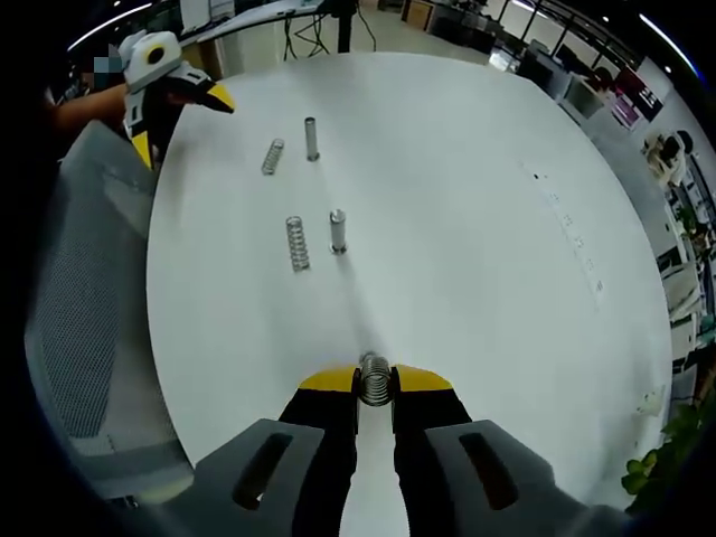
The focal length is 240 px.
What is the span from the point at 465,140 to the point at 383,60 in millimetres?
331

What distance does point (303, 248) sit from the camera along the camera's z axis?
21.7cm

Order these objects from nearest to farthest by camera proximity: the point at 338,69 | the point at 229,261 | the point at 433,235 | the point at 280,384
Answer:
the point at 280,384, the point at 229,261, the point at 433,235, the point at 338,69

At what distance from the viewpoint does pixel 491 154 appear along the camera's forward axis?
0.308m

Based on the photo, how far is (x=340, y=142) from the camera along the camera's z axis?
27.7 cm

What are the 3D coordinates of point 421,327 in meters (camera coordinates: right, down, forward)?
(0.048, 0.057, 0.202)

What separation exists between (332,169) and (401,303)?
168 millimetres

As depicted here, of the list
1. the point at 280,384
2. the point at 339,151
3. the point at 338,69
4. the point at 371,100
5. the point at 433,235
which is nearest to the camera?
the point at 280,384

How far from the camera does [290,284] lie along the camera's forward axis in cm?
20.5

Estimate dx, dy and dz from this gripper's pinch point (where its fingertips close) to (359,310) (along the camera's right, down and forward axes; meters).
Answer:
(-0.011, -0.021, 0.077)

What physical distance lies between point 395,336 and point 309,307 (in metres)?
0.079

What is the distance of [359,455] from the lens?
15.3 cm

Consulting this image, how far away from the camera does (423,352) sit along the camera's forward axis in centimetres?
19.4

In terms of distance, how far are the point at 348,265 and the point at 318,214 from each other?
6.4 cm

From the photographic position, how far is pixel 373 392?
105 mm

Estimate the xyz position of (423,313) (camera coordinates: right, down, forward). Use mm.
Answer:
(50, 46, 207)

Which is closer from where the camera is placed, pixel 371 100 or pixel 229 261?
pixel 229 261

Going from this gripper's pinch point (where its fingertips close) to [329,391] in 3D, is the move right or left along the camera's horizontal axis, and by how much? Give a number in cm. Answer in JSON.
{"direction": "left", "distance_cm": 1.9}

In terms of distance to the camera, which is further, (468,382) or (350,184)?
(350,184)

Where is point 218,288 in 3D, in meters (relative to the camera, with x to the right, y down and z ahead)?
(-0.143, 0.024, 0.195)

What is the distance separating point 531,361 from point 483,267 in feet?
0.400

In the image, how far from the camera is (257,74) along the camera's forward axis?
1.174ft

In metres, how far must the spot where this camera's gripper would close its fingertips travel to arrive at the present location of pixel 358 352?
0.066

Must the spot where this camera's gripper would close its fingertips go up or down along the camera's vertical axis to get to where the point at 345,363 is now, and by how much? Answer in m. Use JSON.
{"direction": "down", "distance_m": 0.021}

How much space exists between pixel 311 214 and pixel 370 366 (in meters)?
0.165

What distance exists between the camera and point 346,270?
21.5cm

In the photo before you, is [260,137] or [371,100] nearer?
[260,137]
